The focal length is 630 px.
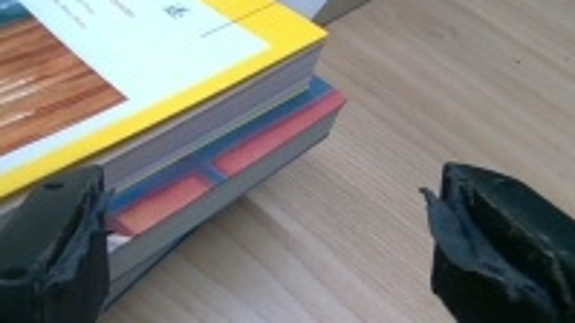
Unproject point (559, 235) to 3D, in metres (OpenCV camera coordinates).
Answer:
(0.034, 0.009, 0.083)

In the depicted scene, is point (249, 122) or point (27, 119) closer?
point (27, 119)

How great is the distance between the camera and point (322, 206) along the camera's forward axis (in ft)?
0.81

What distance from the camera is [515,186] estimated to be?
9.8 cm

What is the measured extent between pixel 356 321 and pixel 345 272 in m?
0.02

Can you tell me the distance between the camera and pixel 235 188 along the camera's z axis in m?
0.18

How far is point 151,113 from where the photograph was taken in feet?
0.51

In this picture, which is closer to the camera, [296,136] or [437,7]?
[296,136]

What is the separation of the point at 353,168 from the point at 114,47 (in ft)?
0.41

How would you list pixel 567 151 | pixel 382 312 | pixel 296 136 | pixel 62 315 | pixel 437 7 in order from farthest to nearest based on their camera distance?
pixel 437 7, pixel 567 151, pixel 382 312, pixel 296 136, pixel 62 315

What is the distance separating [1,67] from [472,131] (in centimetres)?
21.4

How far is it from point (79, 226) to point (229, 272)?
0.440 feet

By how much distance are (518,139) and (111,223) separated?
8.47 inches

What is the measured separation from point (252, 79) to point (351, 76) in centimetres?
13.6

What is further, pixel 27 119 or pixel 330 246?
pixel 330 246

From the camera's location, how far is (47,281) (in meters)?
0.07

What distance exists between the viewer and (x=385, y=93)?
0.993 ft

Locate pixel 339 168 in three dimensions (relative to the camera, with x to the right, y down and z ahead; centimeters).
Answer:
(2.1, 0.3, 26.3)

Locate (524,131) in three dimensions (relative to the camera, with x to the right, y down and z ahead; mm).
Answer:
(111, -14, 311)

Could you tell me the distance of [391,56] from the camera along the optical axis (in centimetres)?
32.3

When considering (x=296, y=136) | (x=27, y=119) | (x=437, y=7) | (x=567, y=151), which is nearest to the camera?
(x=27, y=119)

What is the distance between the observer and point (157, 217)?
0.520 feet

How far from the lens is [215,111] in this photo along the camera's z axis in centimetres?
17.1
